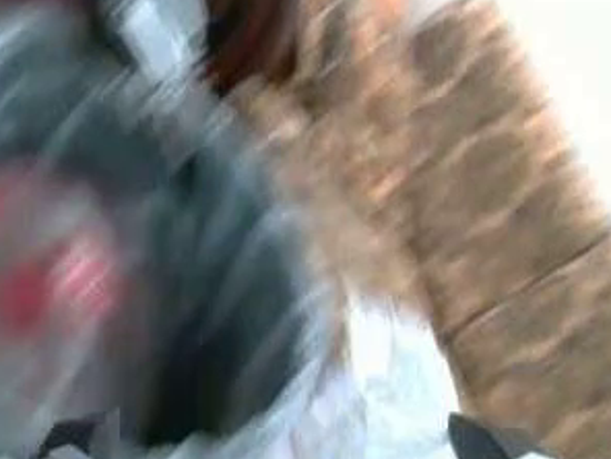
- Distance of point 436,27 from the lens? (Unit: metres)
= 2.214
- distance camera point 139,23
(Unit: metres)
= 0.355
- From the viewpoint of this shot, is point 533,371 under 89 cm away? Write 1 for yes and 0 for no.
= 0
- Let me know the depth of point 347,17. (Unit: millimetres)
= 1878
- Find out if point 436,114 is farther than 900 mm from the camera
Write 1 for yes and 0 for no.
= 1
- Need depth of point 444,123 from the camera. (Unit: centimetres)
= 212.3
